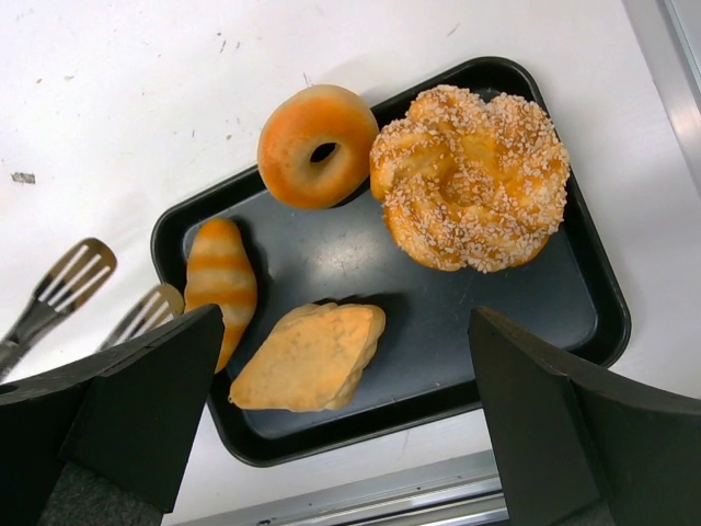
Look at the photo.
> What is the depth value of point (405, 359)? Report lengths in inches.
13.9 inches
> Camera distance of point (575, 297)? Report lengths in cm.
31.8 centimeters
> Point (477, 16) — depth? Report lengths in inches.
12.7 inches
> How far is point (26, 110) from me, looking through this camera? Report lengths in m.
0.432 meters
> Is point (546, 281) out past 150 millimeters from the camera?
Yep
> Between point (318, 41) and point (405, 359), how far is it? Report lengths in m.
0.273 meters
